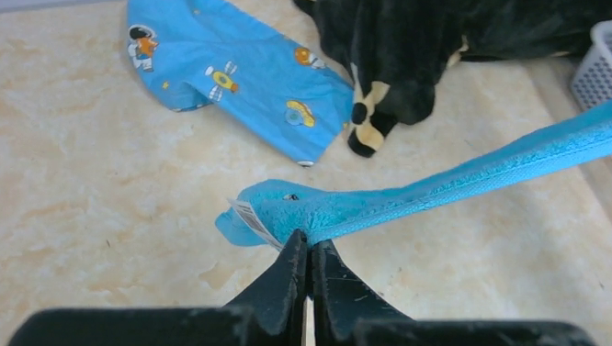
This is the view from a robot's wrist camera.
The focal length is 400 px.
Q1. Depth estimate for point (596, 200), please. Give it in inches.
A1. Point (596, 200) sits about 23.1 in away.

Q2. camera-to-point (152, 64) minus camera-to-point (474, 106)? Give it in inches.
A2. Around -3.4 in, I think.

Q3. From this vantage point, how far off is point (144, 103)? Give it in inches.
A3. Point (144, 103) sits about 21.9 in away.

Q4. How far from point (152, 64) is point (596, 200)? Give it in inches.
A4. ~26.7 in

